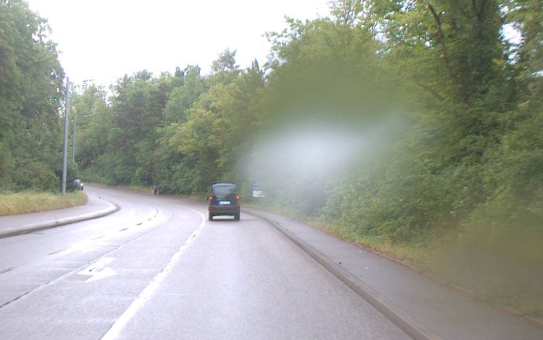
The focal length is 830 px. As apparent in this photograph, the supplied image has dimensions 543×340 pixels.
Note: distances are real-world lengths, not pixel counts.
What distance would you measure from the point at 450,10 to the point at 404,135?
6.22m

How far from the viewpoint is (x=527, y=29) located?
56.7 feet

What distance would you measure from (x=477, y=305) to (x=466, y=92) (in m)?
12.5

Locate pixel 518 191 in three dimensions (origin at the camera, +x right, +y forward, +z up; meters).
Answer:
(4.63, 15.76, -0.39)

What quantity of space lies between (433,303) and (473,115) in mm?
11872

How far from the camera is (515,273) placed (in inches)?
417

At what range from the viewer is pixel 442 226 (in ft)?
65.6

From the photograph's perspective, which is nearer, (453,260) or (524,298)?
(524,298)

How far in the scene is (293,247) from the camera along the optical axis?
22.7 m

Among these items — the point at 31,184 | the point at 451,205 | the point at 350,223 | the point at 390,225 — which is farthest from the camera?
the point at 31,184

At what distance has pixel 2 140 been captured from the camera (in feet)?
169

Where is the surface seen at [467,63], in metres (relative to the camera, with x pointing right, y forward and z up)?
(5.40, 23.22, 2.79)

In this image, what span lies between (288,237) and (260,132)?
50184 millimetres

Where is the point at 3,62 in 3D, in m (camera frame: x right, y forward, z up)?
(-15.57, 48.11, 5.94)

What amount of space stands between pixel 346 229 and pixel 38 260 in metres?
10.1

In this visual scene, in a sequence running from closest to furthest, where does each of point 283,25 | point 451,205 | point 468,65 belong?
point 451,205 < point 468,65 < point 283,25

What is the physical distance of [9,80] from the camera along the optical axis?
50.1m

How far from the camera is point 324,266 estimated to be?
17.0 metres

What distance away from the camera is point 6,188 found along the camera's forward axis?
45119 mm

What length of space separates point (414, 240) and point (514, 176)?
526 cm

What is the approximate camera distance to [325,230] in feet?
98.8

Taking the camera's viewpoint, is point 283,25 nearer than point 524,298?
No

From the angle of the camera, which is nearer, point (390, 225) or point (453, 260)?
point (453, 260)
